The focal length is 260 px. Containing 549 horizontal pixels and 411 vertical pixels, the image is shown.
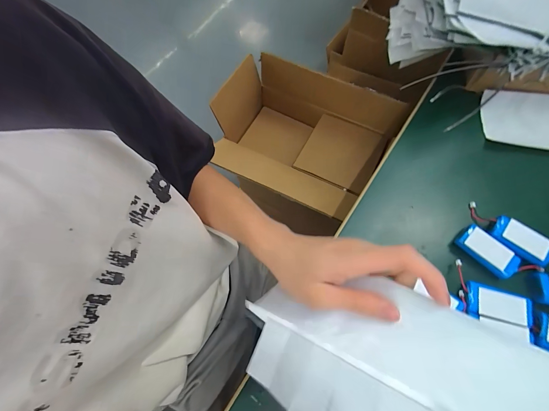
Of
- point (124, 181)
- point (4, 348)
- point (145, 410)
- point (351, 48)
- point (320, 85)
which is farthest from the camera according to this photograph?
point (351, 48)

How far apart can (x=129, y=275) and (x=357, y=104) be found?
0.624 m

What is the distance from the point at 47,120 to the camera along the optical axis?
0.180 metres

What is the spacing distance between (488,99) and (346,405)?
1.513 ft

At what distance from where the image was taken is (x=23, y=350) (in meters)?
0.182

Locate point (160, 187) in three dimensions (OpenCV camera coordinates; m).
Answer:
(-0.117, -0.019, 0.272)

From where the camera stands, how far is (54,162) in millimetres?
183

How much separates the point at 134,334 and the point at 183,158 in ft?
0.689

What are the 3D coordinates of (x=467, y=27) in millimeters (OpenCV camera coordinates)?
(250, -231, 342)

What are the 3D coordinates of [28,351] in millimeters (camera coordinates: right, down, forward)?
(-173, 103, 185)

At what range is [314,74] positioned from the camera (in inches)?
25.54

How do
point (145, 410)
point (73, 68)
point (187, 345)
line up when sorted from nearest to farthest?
point (73, 68)
point (145, 410)
point (187, 345)

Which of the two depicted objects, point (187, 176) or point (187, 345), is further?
point (187, 345)

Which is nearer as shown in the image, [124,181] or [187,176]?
[124,181]

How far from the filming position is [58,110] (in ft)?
0.608

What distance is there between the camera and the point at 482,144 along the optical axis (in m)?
0.409

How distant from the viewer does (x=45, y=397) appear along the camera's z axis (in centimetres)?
20.4

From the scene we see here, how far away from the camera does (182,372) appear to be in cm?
38.3

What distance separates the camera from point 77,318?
0.217 metres

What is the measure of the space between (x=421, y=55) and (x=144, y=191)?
464 mm

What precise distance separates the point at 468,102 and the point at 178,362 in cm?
59.9

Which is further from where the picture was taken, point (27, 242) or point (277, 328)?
point (277, 328)

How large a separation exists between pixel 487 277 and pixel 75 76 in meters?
0.480
